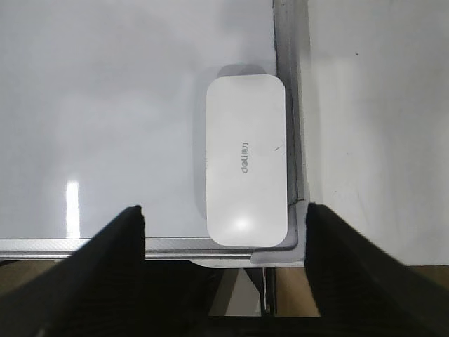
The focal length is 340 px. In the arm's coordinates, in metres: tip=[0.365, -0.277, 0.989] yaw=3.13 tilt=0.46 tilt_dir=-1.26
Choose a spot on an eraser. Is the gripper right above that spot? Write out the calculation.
Eraser: at (245, 180)
Where the gripper would land: (248, 189)
Gap right in the picture ~ -0.002 m
Gap up in the picture ~ 0.008 m
Picture right, in the arm's axes = (cos(yaw), sin(yaw)) = (cos(3.13), sin(3.13)) = (-1.000, 0.012)
Picture up, in the arm's axes = (-sin(yaw), cos(yaw)) = (-0.012, -1.000)
Move = gap right * picture right + gap up * picture up = -0.002 * (-1.000, 0.012) + 0.008 * (-0.012, -1.000) = (0.002, -0.008) m
Target = tip + move = (0.365, -0.277) + (0.002, -0.008) = (0.367, -0.285) m
Length of the move = sqrt(0.002**2 + (-0.008)**2) = 0.008 m
Lined up (within 0.02 m)? 0.008 < 0.02, so yes
